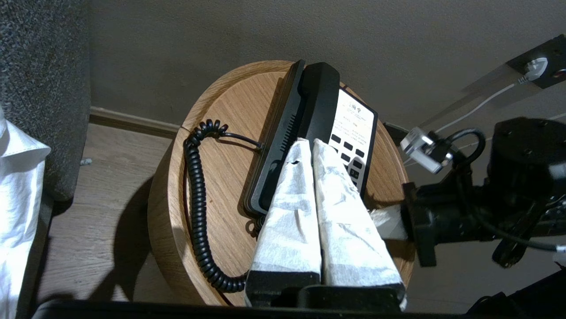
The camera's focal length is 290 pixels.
> Does the spot at pixel (219,235) appear closer to the camera than the white plug @ (537,67) in this picture? Format: JSON
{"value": true}
> Tell me the distance from the viewpoint to the spot at pixel (170,117). Give it in cm. Format: JSON
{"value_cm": 78.8}
> How far does the spot at pixel (228,90) lie from the point of view of this shot? Give it in cm. Format: JSON
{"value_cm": 37.4}
> farther from camera: the spot at pixel (467,89) or the spot at pixel (165,36)? Format: JSON
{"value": "spot at pixel (467,89)"}
> Which is at less depth: the spot at pixel (93,154) or the spot at pixel (344,47)? Format: JSON
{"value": "spot at pixel (344,47)"}
